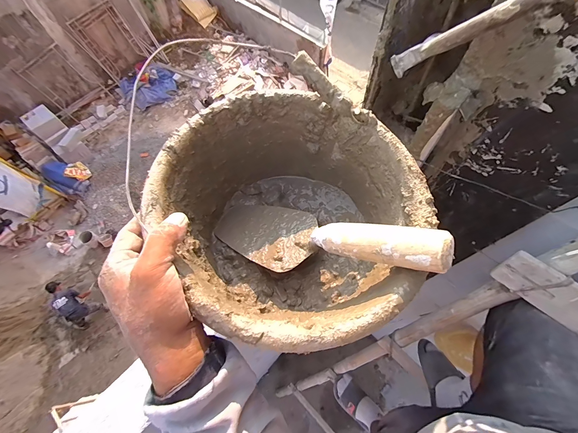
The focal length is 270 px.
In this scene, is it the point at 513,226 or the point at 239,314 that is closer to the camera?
the point at 239,314

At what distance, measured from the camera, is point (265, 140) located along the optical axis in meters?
0.375

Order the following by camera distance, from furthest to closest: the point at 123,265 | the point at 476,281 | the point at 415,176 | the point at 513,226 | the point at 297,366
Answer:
the point at 297,366 → the point at 476,281 → the point at 513,226 → the point at 415,176 → the point at 123,265

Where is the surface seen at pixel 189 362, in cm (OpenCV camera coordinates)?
(-7.5, 11.0, 20.5)

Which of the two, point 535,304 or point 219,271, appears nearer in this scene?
point 219,271

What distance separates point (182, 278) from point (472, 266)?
2.460 feet

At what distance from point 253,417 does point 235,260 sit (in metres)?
0.173

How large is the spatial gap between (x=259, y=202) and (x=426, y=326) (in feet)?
1.921

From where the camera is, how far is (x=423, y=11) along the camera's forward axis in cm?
42.5

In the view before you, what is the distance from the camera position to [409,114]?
53.3cm

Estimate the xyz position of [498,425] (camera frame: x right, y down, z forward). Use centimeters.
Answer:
(30.9, 30.7, 39.8)

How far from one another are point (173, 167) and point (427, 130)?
0.397 metres

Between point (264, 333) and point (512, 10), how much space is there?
0.386m

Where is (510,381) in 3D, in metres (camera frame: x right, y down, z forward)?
(0.379, 0.283, 0.462)

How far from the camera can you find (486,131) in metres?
0.430

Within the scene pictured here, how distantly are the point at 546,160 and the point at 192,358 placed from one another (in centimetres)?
52.8

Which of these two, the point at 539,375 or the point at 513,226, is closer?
the point at 539,375

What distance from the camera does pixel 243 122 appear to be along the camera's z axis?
34.3 cm

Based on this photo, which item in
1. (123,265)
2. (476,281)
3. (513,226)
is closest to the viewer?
(123,265)

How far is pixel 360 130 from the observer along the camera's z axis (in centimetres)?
31.0

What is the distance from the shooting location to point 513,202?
0.478 meters

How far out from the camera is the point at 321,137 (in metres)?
0.352

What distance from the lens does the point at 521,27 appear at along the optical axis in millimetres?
320
